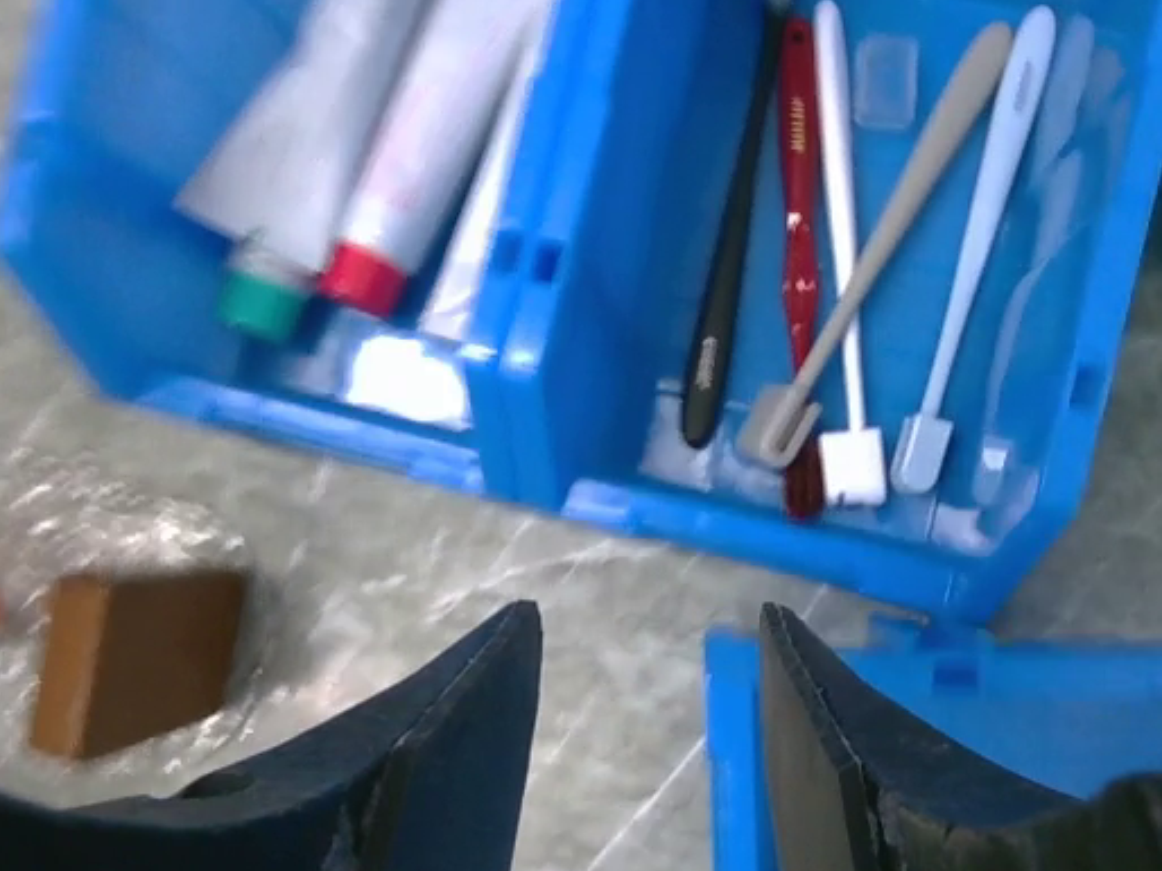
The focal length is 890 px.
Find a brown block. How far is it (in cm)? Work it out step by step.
Location: (141, 645)
Edges: (126, 745), (151, 575)
Apparent size = √((151 − 126)² + (745 − 575)²) = 172 px
Actual size ≈ 5.8 cm
Distance = focal length × actual size / apparent size = 890 × 5.8 / 172 = 30.0 cm
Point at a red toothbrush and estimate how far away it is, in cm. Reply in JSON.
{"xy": [799, 123], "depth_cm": 32.7}
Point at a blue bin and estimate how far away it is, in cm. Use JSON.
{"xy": [145, 66], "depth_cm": 27.1}
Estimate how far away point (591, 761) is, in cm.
34.3
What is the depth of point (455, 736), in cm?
9.5
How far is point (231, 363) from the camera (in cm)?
34.4
